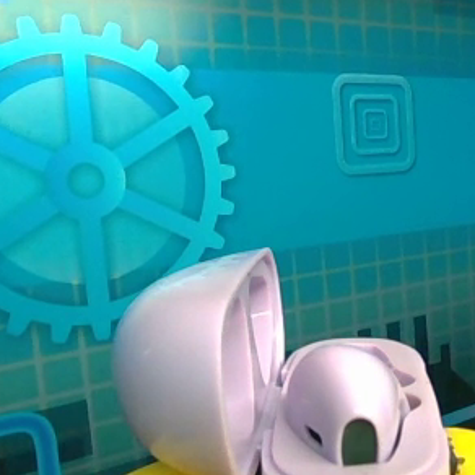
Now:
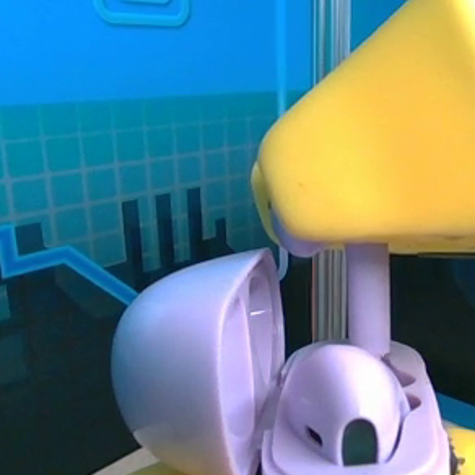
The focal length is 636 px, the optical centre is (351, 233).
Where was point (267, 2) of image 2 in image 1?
out of view
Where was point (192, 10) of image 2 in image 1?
[418, 156]
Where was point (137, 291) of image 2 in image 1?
hidden
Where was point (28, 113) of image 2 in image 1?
[284, 256]
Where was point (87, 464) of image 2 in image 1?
out of view
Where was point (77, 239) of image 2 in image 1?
hidden
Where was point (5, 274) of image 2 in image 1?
hidden
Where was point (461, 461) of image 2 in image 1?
on the gripper
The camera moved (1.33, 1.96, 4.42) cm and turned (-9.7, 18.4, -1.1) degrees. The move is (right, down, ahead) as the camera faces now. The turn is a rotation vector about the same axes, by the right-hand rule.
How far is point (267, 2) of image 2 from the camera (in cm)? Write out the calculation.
In image 1: out of view, so can't triangulate
Depth ≈ 78.4 cm
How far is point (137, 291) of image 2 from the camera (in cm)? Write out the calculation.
In image 1: hidden, so can't triangulate
Depth ≈ 71.0 cm
